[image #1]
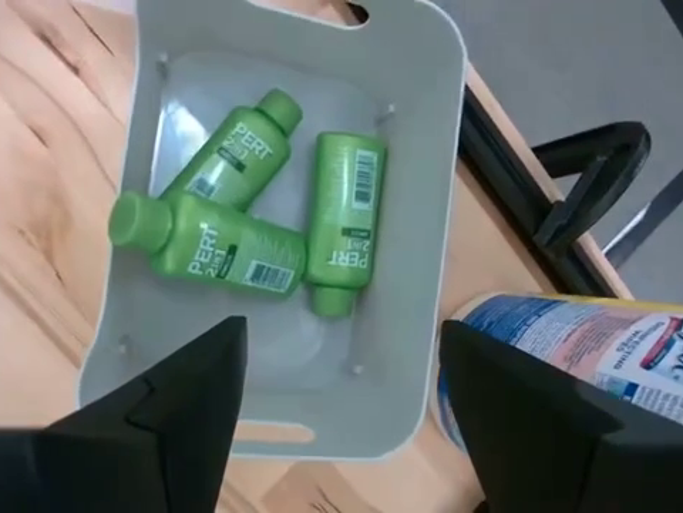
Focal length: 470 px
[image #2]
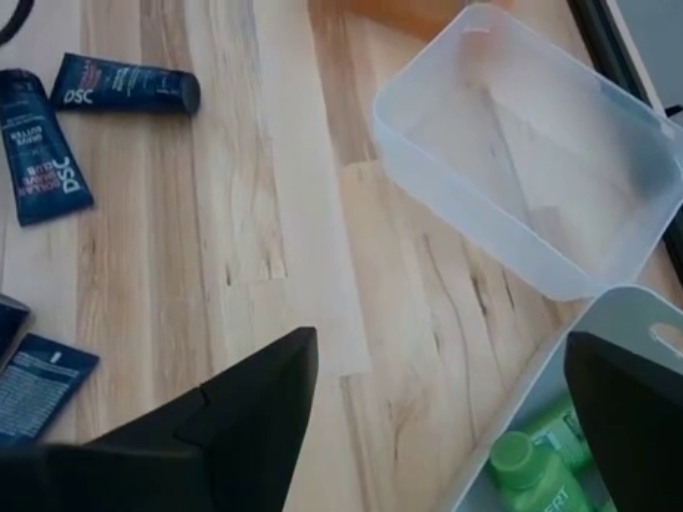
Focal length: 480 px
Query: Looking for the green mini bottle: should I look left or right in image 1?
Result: Left
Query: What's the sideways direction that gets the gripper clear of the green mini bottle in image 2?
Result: Left
